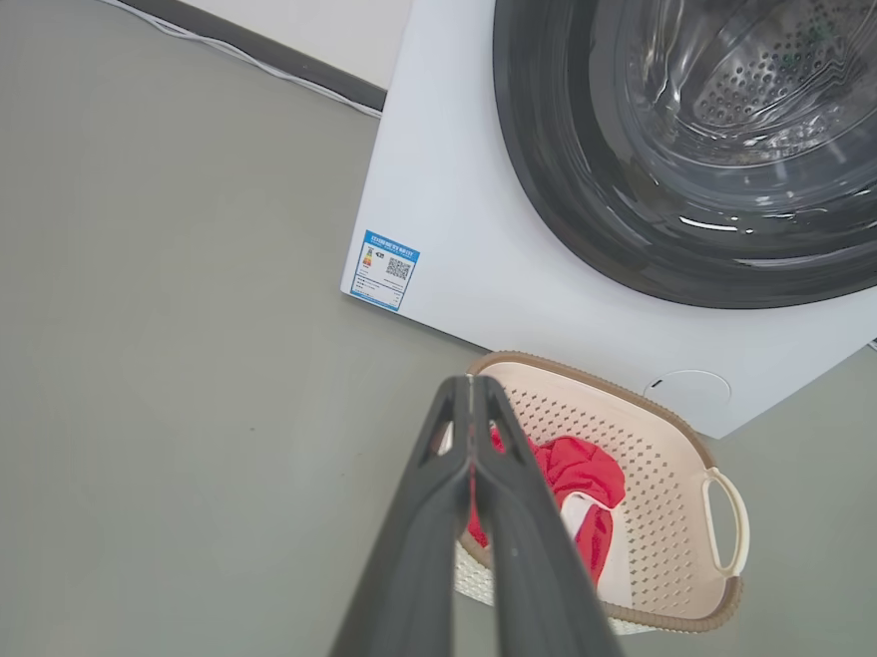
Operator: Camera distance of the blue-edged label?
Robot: 664 millimeters
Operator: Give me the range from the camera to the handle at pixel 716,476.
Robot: 546 millimeters
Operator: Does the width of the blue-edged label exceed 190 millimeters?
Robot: no
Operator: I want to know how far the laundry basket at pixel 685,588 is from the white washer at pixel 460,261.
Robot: 459 millimeters
